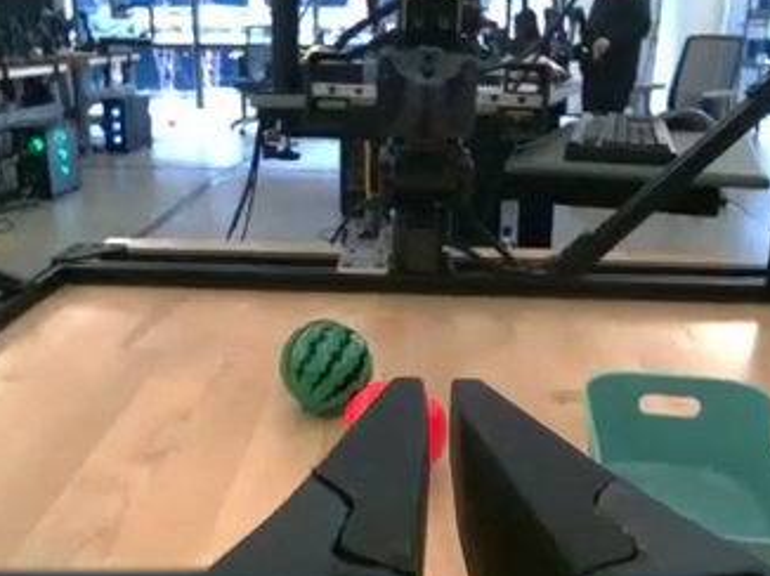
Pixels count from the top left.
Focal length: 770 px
<question>Is the ball left or right of the gripper, and by how much? Answer in a sentence.</question>
<answer>The horizontal offset in the image from the tool tip to the ball is 0.041 meters left.</answer>
<question>Suppose you drive the end effector forward by 0.2 meters. Would you still come up short of the ball?</question>
<answer>Yep</answer>
